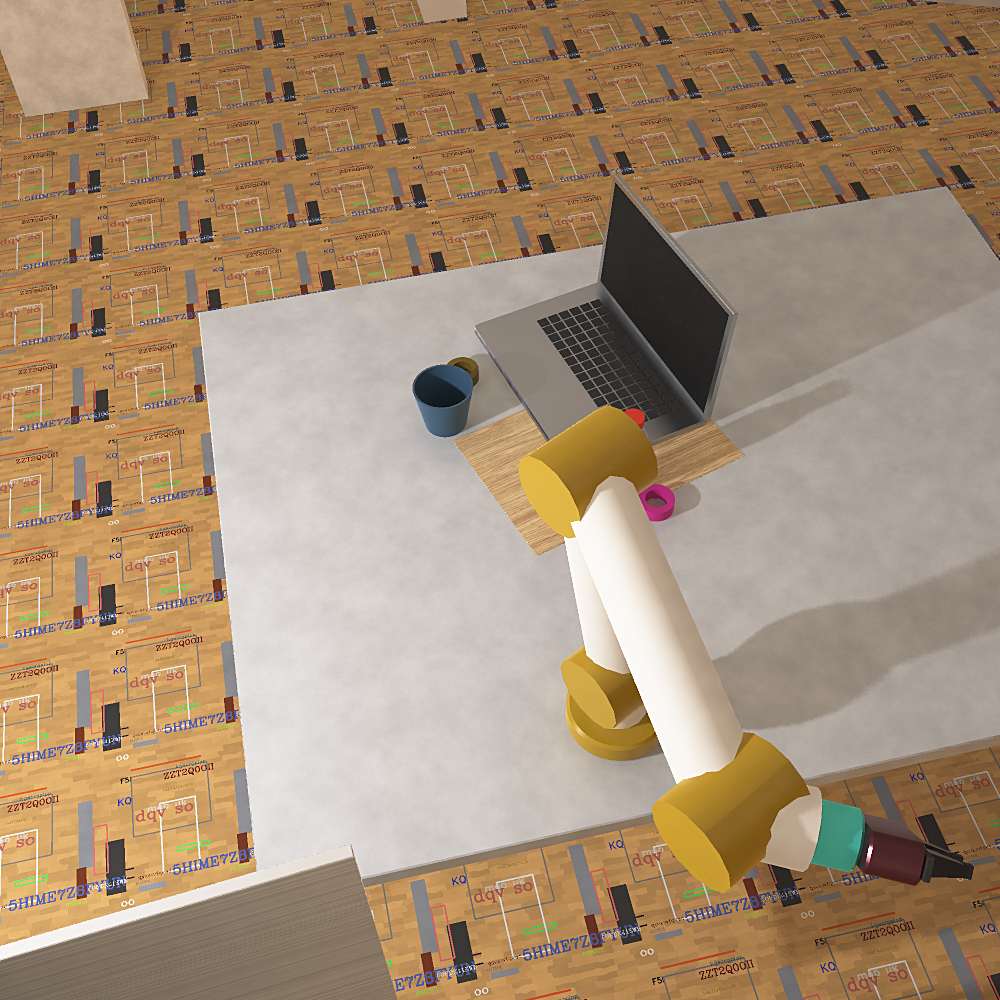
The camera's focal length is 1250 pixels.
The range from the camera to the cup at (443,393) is 1.87 meters.
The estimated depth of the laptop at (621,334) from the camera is 1.96 meters.
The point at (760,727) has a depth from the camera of 1.55 meters.
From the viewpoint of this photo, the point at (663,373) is 1.91 meters away.
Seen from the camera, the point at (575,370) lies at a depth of 1.91 meters.
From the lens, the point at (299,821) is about 1.49 meters away.
